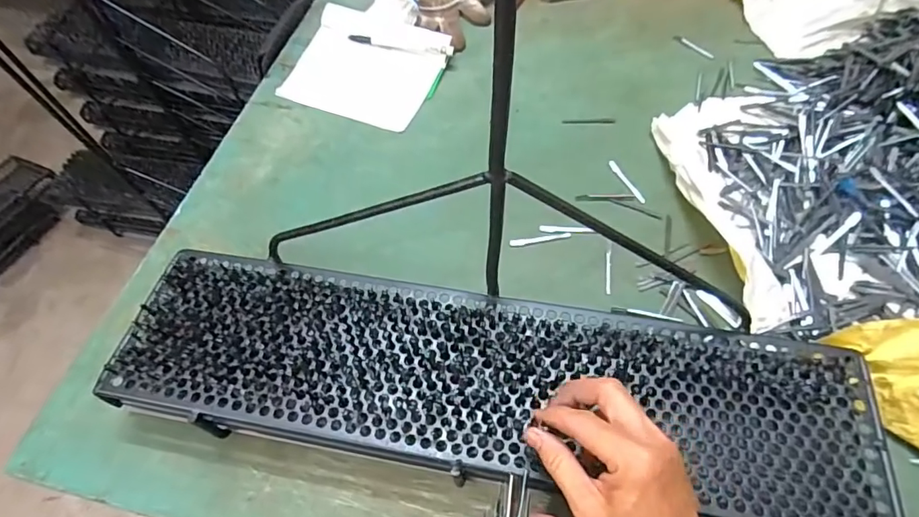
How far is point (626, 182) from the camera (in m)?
0.578
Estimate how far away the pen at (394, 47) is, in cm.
70.4
